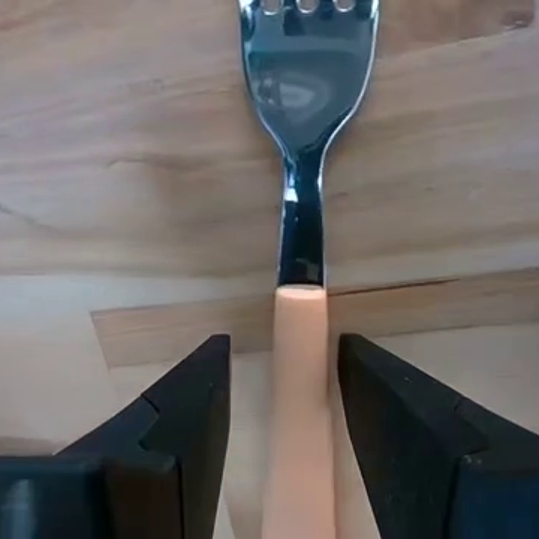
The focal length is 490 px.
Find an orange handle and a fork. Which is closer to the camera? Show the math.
Orange handle: at (298, 496), depth ≈ 11.9 cm
Fork: at (306, 45), depth ≈ 8.6 cm
Depths: 8.6 < 11.9
Closer: fork
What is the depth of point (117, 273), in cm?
11.8
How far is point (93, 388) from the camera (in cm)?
13.5
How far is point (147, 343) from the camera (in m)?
0.124
